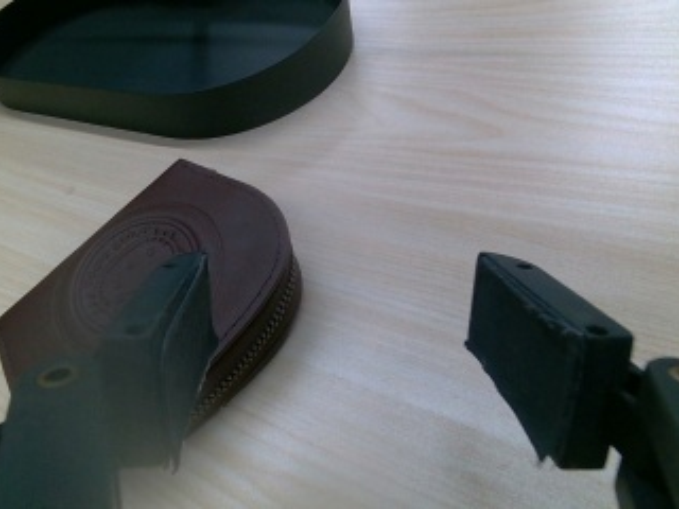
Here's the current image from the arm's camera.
> Is the surface at column 412, row 463 further away from the camera than the pouch at column 225, row 223? Yes or no?
no
> Is the surface at column 660, row 81 in front of the surface at column 266, row 461, as seen from the camera? Yes or no?
no
> nearer the camera? the surface at column 170, row 213 or the surface at column 675, row 90
the surface at column 170, row 213
> What's the depth of the surface at column 289, row 168 in this frame?
22 centimeters
> In the actual world, the surface at column 660, row 81 is how far from the pouch at column 225, row 223?
20 centimeters
> How far into the scene is the surface at column 200, row 138, counting from the camera?
25 centimeters
> how far is the surface at column 412, row 463 from the surface at column 200, row 138 in real life
19 centimeters
